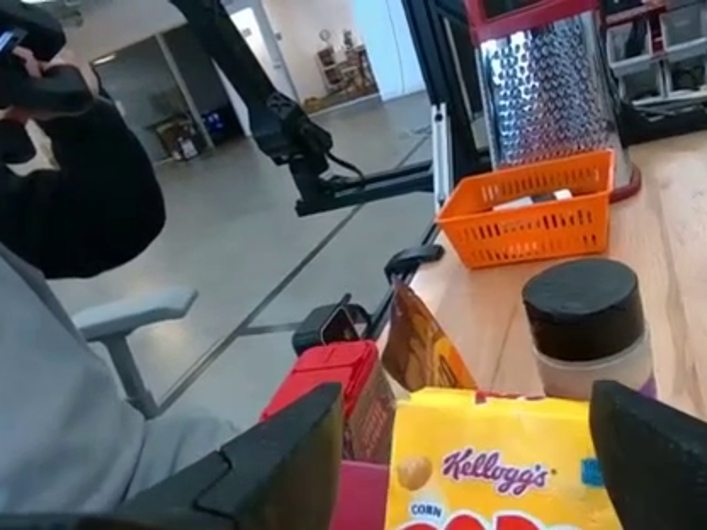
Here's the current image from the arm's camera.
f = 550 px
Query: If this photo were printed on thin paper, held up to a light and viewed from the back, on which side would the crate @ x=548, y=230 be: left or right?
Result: left
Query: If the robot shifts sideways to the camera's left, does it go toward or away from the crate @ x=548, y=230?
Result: away from
